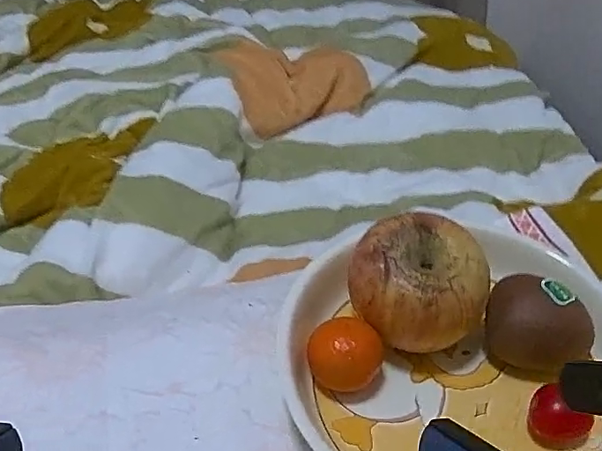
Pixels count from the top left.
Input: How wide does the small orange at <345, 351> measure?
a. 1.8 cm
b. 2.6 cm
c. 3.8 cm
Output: c.
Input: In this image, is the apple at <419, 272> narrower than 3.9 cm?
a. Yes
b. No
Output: b.
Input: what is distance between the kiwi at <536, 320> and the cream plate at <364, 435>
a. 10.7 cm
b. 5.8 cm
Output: a.
